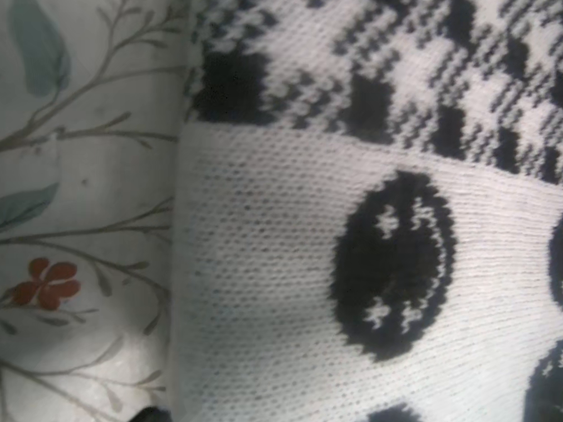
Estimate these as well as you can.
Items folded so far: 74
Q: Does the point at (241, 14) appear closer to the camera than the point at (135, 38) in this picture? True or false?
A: true
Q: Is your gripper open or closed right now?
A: Can't tell from this view
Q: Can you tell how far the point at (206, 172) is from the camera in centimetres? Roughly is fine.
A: 10
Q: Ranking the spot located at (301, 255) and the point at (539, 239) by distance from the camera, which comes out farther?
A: point at (539, 239)
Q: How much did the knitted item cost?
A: Can't tell from a photo
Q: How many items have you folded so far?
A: I have folded 74 items so far.
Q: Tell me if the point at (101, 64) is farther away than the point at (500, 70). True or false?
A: false
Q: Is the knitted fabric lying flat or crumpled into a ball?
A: Lying flat
